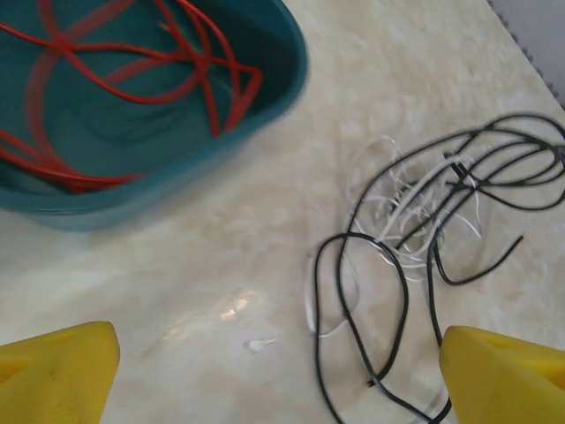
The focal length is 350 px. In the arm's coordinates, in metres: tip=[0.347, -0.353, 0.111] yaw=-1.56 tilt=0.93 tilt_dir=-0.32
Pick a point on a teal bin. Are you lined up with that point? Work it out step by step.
Teal bin: at (107, 136)
Going straight down, the gripper lands at: (205, 351)
Error right in the image ~ -0.064 m
Error up in the image ~ 0.105 m
Image right, in the arm's axes = (cos(yaw), sin(yaw)) = (cos(-1.56), sin(-1.56)) = (0.011, -1.000)
Image up, in the arm's axes = (-sin(yaw), cos(yaw)) = (1.000, 0.011)
Move = error right * image right + error up * image up = -0.064 * (0.011, -1.000) + 0.105 * (1.000, 0.011) = (0.104, 0.065) m
Goal = tip + move = (0.347, -0.353) + (0.104, 0.065) = (0.451, -0.288) m
Distance to move = sqrt(0.104**2 + 0.065**2) = 0.123 m
Lined up (within 0.02 m)? 0.123 >= 0.02, so no
